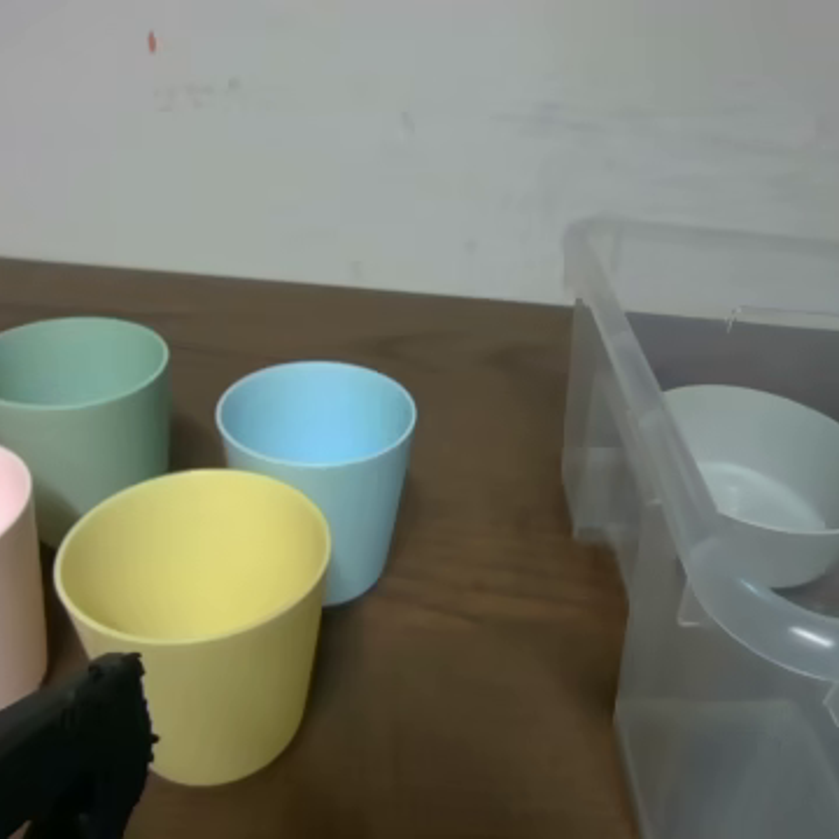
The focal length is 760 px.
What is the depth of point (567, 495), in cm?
40.8
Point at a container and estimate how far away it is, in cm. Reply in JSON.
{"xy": [828, 325], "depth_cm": 40.2}
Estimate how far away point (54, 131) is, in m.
0.55
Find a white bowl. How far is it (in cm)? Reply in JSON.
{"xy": [793, 469], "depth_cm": 38.4}
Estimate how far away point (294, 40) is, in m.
0.52
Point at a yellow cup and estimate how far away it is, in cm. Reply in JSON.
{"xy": [192, 562], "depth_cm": 26.8}
